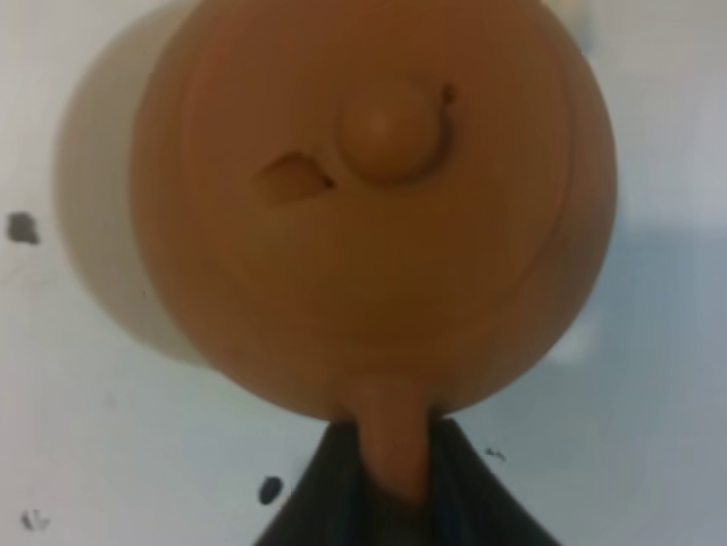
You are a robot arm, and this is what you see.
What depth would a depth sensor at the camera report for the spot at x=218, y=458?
21.5 cm

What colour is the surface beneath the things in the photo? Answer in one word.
White

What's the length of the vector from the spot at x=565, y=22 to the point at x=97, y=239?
15.3 cm

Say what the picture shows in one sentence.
A blurry close-up from above shows a brown-orange teapot with a round knob on its lid, on a pale surface with dark specks, with dark gripper parts at the bottom edge.

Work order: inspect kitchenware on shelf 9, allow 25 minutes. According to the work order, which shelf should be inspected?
Shelf 9

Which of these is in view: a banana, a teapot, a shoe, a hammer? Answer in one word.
Teapot

